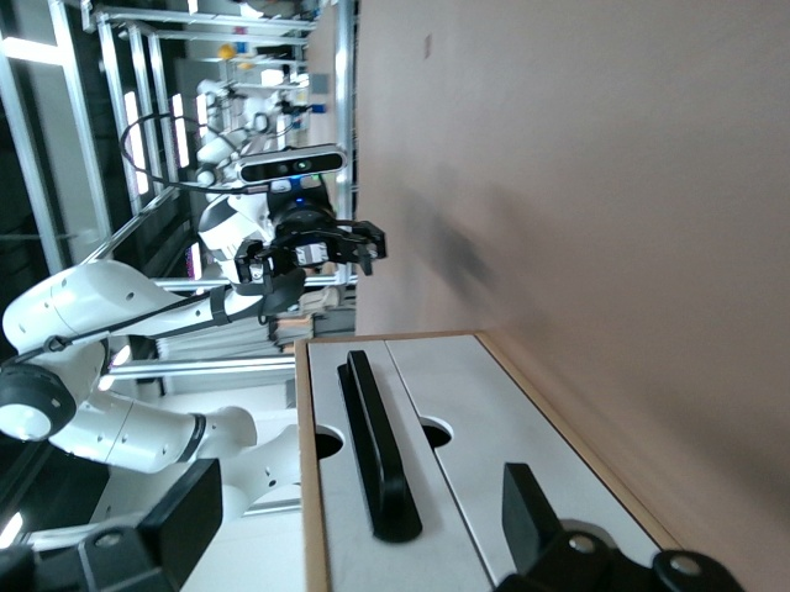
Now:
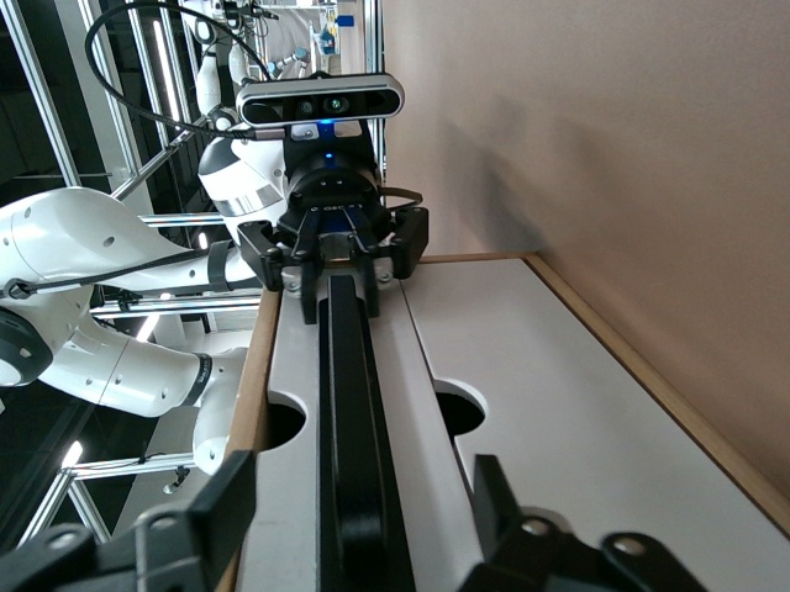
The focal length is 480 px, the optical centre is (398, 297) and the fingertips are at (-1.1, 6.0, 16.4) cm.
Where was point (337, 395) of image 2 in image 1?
[370, 415]
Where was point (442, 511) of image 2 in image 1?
[430, 486]
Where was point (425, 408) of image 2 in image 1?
[415, 434]
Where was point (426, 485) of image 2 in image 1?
[420, 474]
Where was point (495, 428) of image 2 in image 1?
[458, 444]
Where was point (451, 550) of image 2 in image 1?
[437, 504]
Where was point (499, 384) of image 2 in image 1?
[460, 418]
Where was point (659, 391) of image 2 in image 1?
[566, 432]
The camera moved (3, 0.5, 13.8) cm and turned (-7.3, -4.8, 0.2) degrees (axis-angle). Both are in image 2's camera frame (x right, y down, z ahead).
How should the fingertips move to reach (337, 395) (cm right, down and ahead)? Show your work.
In image 1: (370, 415)
Lens distortion: small
Corrected for the turn = (370, 415) rotated by (7.3, 4.8, -0.2) degrees = (411, 352)
Parallax in x = 411 − 337 = 74 px
Pixels from centre = 411 − 398 = 13 px
Depth = (focal length × move right − pixels from centre × move ahead) / parallax = (480 × 3 − 13 × 13.8) / 74 = (1440 − 179.4) / 74 = 1260.6 / 74 = 17.0 cm
Right of the camera = (x − centre x) × depth / focal length = (337 − 398) × 17.0 / 480 = -2.2 cm
Down from the camera = (y − centre y) × depth / focal length = (395 − 297) × 17.0 / 480 = 3.5 cm
From the fingertips = (right, down, depth) − fingertips = (-2.2, 3.5, 17.0) − (-1.1, 6.0, 16.4) = (-1.1, -2.5, 0.6) cm
Between the fingers? no
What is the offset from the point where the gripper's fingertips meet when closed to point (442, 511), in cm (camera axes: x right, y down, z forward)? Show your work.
In image 1: (430, 486)
Lens distortion: small
Corrected for the turn = (430, 486) rotated by (7.3, 4.8, -0.2) degrees = (469, 420)
Parallax in y = 420 − 511 = -91 px
Pixels from centre = 420 − 297 = 123 px
Depth = (focal length × move down − pixels from centre × move ahead) / parallax = (480 × 0.5 − 123 × 13.8) / (-91) = (240 − 1697.4) / (-91) = -1457.4 / (-91) = 16.0 cm
Right of the camera = (x − centre x) × depth / focal length = (442 − 398) × 16.0 / 480 = 1.5 cm
Down from the camera = (y − centre y) × depth / focal length = (511 − 297) × 16.0 / 480 = 7.1 cm
From the fingertips = (right, down, depth) − fingertips = (1.5, 7.1, 16.0) − (-1.1, 6.0, 16.4) = (2.6, 1.1, -0.4) cm
Between the fingers? maybe
